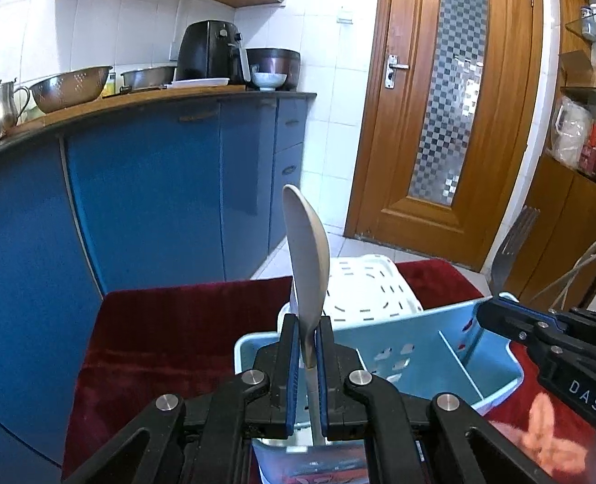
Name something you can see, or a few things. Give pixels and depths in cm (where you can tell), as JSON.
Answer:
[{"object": "light blue plastic organizer tray", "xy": [486, 345], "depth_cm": 17.8}, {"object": "dark red velvety cloth", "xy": [185, 318], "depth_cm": 31.2}, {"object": "chequered glass panel", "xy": [454, 99]}, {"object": "pale beige plastic spoon", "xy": [306, 263], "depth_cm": 10.7}, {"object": "white slotted plastic basket", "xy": [376, 288], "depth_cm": 25.3}]

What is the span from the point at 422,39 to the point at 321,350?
4.896 feet

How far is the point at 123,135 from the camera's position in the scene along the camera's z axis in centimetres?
43.5

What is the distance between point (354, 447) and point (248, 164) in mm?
962

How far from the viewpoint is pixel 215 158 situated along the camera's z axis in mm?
761

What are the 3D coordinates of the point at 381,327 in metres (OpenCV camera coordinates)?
(0.047, 0.048, 0.147)

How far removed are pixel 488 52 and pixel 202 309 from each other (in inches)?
61.55

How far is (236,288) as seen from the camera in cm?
36.6

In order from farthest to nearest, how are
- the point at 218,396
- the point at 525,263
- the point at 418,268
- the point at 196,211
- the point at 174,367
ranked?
the point at 525,263 > the point at 196,211 > the point at 418,268 > the point at 174,367 > the point at 218,396

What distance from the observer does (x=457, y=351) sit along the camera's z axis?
7.31 inches

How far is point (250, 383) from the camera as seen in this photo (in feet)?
0.25

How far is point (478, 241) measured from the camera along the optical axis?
135.8cm

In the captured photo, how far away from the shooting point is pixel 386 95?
3.957ft

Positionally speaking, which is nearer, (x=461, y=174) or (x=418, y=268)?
(x=418, y=268)

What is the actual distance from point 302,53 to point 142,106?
43.79 inches

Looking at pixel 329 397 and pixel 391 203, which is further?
pixel 391 203

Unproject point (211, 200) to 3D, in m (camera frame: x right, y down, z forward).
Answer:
(-0.256, -0.126, 0.803)

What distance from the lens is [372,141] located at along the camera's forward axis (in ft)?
4.42
